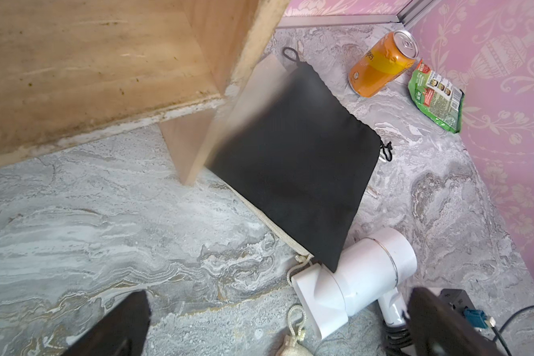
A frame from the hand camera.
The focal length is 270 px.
[INFO] L/R offset from the jaws to the white plastic hair dryer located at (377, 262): right by 129 mm
[INFO] jaw tip to the black fabric pouch distance: 301 mm
